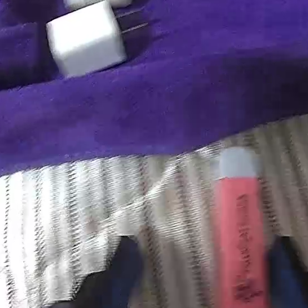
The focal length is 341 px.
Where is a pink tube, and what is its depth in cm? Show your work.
Location: (242, 265)
Opposite edges: (216, 267), (266, 266)
Apparent span = √((266 - 216)² + (267 - 266)²) = 50 px
Physical span ≈ 1.7 cm
Depth = focal length × physical span / apparent span = 341 × 1.7 / 50 = 11.6 cm
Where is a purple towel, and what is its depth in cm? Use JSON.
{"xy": [238, 22], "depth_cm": 17.1}
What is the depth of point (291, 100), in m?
0.137
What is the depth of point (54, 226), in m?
0.128
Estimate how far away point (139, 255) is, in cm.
11.7
